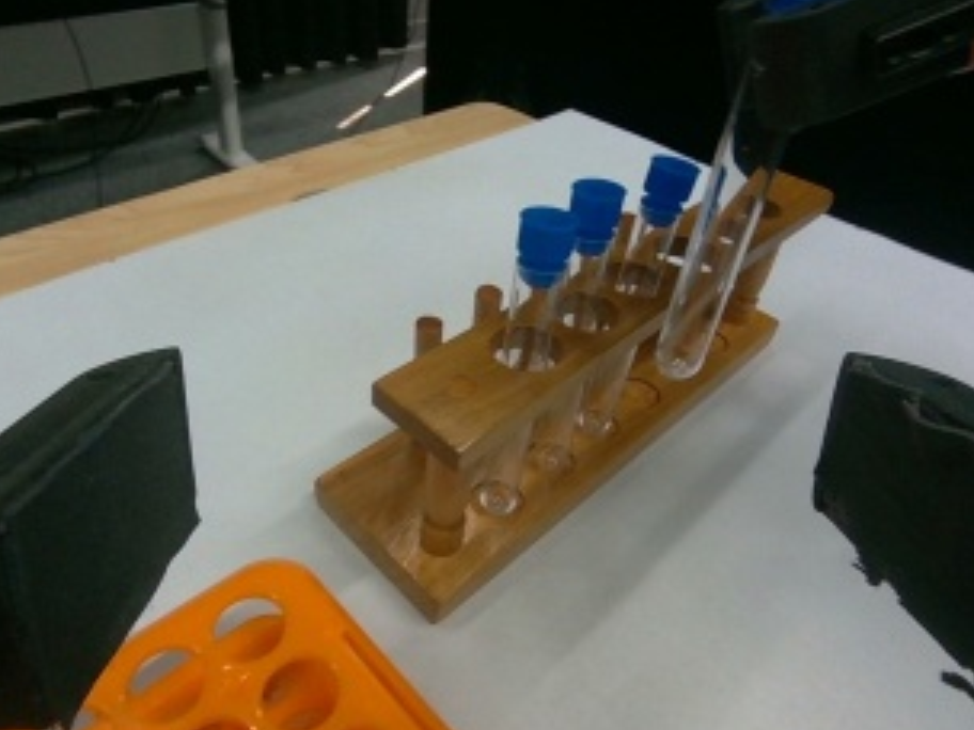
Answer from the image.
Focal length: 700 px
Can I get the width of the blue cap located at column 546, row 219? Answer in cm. I'd put it at 1.4 centimetres.
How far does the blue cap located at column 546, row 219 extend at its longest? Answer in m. Looks like 0.023 metres.
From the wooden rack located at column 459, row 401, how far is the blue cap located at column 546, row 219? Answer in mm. ~56 millimetres
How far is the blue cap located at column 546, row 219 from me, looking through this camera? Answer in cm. I'd say 19.4 centimetres.
